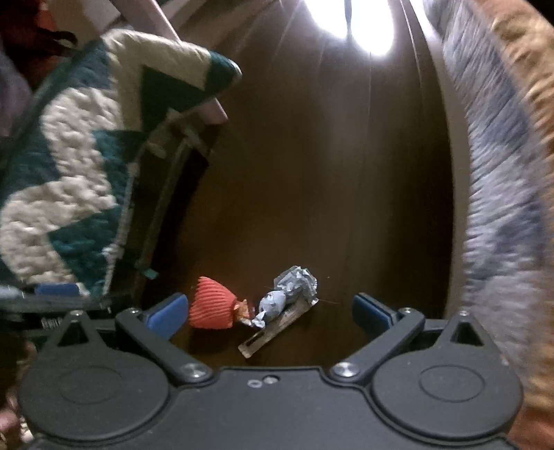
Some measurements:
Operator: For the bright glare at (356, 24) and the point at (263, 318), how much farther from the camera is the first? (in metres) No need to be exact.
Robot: About 0.20 m.
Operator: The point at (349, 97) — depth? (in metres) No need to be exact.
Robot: About 0.55 m.
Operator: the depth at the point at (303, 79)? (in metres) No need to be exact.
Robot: About 0.60 m.
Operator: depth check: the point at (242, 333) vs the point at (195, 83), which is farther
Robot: The point at (242, 333).
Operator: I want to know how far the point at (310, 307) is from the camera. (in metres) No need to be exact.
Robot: About 0.44 m.
